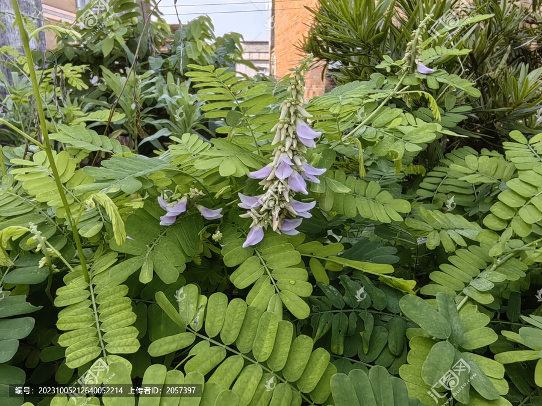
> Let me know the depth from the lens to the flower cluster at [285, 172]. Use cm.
Approx. 32.5 cm
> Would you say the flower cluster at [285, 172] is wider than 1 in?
Yes
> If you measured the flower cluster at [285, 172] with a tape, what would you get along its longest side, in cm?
Approx. 16.0 cm
